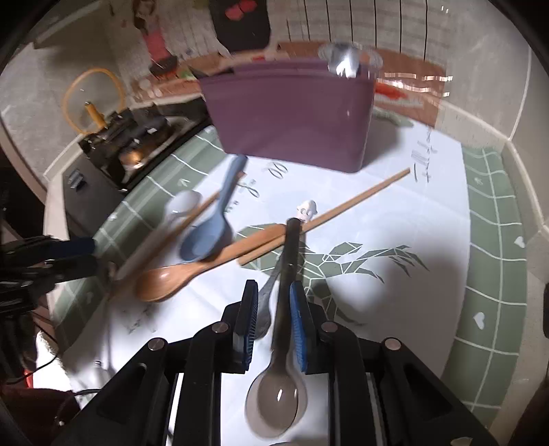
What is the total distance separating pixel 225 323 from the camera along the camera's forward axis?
0.266ft

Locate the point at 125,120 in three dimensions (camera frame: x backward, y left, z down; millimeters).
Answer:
(-500, 498, -378)

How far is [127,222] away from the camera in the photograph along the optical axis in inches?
8.55

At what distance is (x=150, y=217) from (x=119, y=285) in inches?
3.45

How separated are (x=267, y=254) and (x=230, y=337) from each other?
9.9 centimetres

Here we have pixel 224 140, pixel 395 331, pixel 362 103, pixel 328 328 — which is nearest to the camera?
pixel 328 328

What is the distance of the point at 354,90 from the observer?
5.21 inches

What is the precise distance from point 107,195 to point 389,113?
0.495m

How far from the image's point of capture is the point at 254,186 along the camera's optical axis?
0.219m

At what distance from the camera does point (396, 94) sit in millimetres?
248

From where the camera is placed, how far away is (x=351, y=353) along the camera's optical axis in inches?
2.45

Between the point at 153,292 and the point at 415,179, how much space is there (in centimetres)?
28.8

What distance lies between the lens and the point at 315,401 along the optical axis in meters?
0.102

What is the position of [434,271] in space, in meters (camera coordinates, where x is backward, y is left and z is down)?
(-0.136, -0.134, 0.032)

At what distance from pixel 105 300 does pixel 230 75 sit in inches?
10.47

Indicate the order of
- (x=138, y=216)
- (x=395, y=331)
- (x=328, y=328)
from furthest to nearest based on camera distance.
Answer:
(x=138, y=216) > (x=395, y=331) > (x=328, y=328)

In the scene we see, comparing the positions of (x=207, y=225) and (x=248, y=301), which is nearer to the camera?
(x=248, y=301)

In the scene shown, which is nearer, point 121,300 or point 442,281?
point 442,281

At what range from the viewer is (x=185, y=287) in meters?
0.164

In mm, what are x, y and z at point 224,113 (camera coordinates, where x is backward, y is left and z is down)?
(-207, 55, -135)

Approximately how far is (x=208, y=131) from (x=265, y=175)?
140 mm

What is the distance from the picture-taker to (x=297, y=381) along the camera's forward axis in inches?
4.29

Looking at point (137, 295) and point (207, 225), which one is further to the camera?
point (207, 225)
